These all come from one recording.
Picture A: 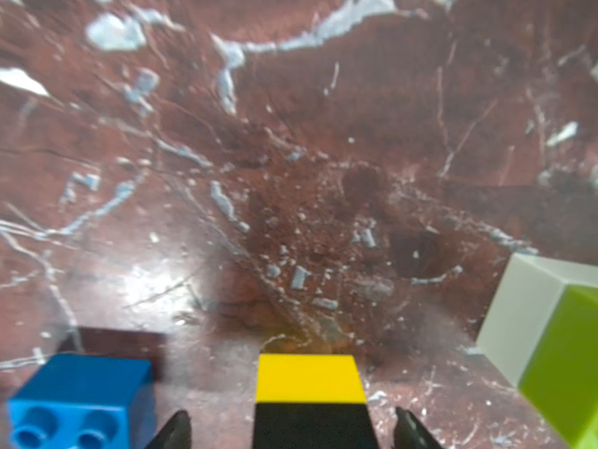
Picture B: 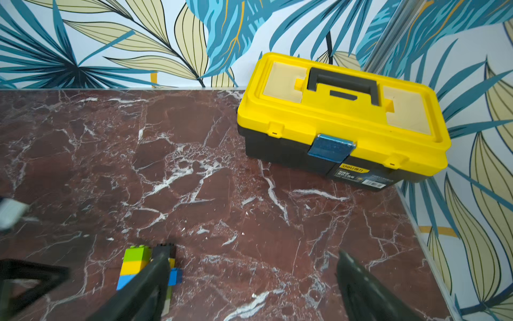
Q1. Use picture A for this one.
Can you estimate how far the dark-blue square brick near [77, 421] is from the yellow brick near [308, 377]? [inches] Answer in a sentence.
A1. Going straight from the yellow brick near [308, 377] to the dark-blue square brick near [77, 421] covers 2.6 inches.

